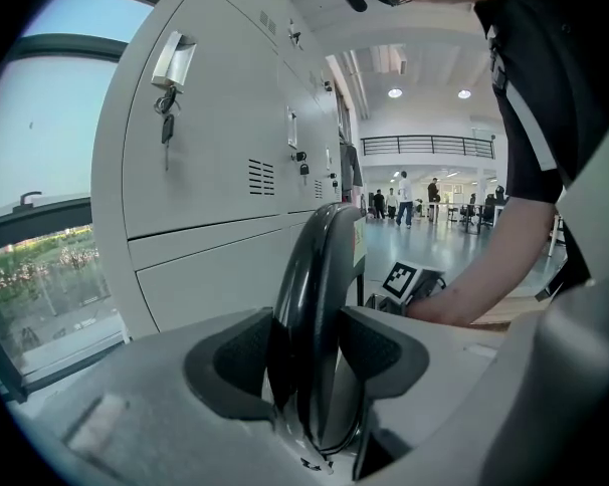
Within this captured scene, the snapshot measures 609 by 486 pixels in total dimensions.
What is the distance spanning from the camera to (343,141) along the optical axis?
58.89 inches

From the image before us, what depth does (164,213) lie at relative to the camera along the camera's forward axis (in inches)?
4.63

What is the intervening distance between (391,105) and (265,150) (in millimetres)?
7585

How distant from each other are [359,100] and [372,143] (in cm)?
182.3

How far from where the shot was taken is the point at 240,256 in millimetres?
220

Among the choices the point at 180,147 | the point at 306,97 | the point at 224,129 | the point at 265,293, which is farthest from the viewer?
the point at 306,97

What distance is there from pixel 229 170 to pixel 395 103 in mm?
7714

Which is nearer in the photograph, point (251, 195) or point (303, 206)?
point (251, 195)

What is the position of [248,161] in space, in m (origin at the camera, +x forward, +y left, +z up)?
(0.213, 0.089, 0.129)

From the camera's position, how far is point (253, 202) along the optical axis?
0.235 m

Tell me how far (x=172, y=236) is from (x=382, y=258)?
2.103 meters

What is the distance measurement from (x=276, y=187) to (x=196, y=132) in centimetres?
17.5

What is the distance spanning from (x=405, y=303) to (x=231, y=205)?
0.295 meters

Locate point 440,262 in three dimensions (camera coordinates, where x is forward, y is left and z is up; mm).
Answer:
(1632, -1819, -288)

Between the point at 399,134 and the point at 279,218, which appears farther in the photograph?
the point at 399,134

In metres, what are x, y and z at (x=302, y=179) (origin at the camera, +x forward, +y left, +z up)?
(0.386, 0.004, 0.172)

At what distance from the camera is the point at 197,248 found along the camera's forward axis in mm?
157

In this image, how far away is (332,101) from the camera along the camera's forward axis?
1.967 feet

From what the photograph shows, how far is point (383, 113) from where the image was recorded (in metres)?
4.578

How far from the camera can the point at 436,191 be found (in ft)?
14.537

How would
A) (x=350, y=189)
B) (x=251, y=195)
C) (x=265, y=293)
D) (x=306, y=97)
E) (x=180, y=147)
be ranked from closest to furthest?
(x=180, y=147), (x=251, y=195), (x=265, y=293), (x=306, y=97), (x=350, y=189)

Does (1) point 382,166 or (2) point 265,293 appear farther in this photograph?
(1) point 382,166

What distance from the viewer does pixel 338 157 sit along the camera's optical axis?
28.49 inches
